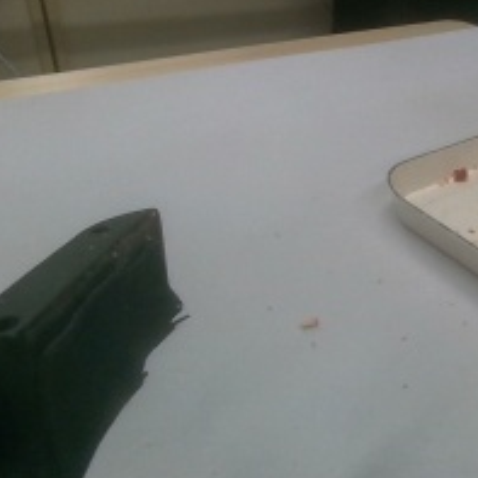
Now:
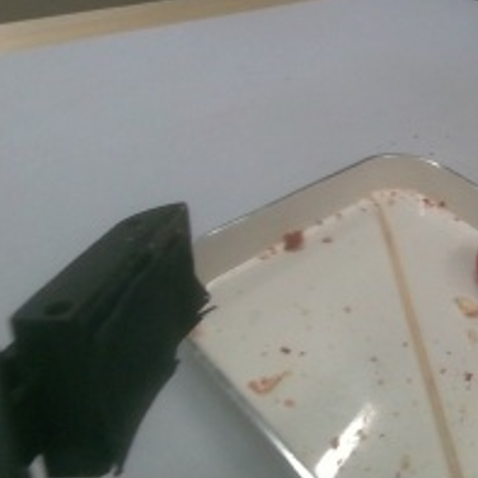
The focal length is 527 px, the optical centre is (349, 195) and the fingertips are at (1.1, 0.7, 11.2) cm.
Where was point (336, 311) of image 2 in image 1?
out of view
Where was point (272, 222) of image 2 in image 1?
[444, 162]
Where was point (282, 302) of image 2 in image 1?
[462, 207]
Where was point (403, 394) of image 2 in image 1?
out of view
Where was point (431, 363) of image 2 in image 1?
out of view
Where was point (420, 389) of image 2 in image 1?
out of view
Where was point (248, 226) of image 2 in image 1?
[428, 162]
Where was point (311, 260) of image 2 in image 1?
[476, 188]
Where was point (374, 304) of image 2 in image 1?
out of view
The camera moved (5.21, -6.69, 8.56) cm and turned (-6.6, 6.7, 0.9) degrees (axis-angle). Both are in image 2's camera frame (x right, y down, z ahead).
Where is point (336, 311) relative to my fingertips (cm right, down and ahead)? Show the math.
Match in image 1: out of view, so can't triangulate
Depth by eye ~ 19.8 cm
Right of the camera = (x - centre x) * depth / focal length = (336 - 349) * 19.8 / 527 = -0.5 cm
Down from the camera = (y - centre y) * depth / focal length = (311 - 195) * 19.8 / 527 = 4.4 cm
Offset = (right, down, depth) - fingertips = (-0.5, 4.4, 19.8) - (1.1, 0.7, 11.2) = (-1.6, 3.7, 8.6) cm
Is that point where the fingertips would close? no
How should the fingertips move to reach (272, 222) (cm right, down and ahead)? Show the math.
Match in image 1: (444, 162)
Lens distortion: small
With the camera's turn undone = (444, 162) rotated by (6.6, -6.7, -0.9) degrees = (381, 100)
Disparity in y = 100 - 222 = -122 px
Pixels from centre = 100 - 195 = -95 px
Depth = (focal length * move down - pixels from centre * move ahead) / disparity = (527 * (-6.69) - (-95) * 8.56) / (-122) = (-3525.63 - (-813.2)) / (-122) = -2712.43 / (-122) = 22.2 cm
Right of the camera = (x - centre x) * depth / focal length = (272 - 349) * 22.2 / 527 = -3.2 cm
Down from the camera = (y - centre y) * depth / focal length = (222 - 195) * 22.2 / 527 = 1.1 cm
Offset = (right, down, depth) - fingertips = (-3.2, 1.1, 22.2) - (1.1, 0.7, 11.2) = (-4.3, 0.4, 11.0) cm
Is that point where the fingertips would close? no
